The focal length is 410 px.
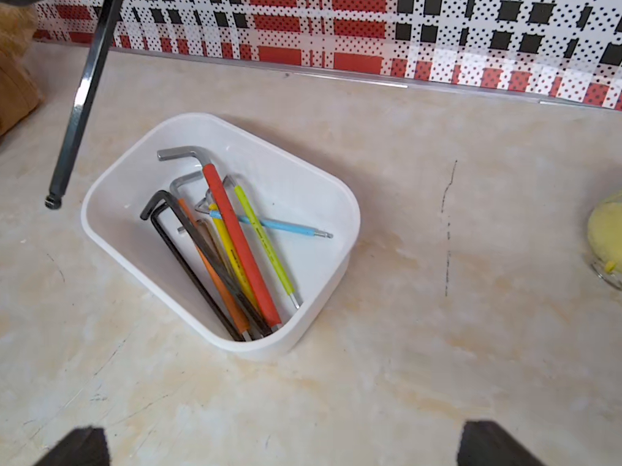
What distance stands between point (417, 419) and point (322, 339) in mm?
93

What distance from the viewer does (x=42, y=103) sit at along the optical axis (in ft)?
1.94

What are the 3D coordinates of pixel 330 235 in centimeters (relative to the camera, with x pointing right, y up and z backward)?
(1.8, -0.2, -41.5)

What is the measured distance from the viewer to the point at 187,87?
23.14 inches

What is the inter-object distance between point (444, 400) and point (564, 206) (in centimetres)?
22.4

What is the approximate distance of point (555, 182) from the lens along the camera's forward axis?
1.450 ft

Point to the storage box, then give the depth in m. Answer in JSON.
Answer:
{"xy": [348, 199], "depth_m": 0.366}

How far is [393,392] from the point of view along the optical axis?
337 mm

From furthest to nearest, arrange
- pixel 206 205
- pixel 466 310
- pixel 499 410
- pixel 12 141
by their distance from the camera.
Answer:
pixel 12 141 → pixel 206 205 → pixel 466 310 → pixel 499 410

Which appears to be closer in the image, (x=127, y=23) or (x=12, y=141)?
(x=12, y=141)

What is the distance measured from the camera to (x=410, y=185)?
0.45 meters

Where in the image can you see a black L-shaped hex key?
(88, 71)

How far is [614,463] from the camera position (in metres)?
0.30

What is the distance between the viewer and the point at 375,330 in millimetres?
364

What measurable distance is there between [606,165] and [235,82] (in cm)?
45.3

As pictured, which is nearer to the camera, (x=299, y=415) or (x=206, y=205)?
(x=299, y=415)

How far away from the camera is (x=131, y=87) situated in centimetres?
59.9

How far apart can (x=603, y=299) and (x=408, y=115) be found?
0.882 feet

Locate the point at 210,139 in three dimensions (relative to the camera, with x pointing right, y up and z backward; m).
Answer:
(-0.112, 0.096, -0.443)
